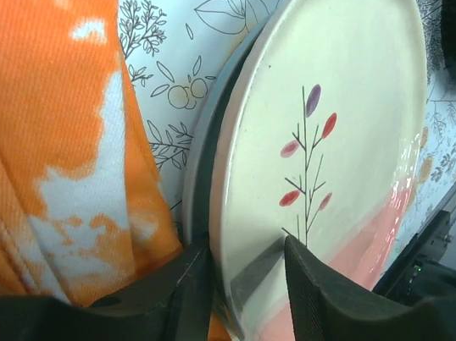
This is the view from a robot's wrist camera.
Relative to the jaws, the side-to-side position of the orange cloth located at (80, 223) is 4.9 cm to the left.
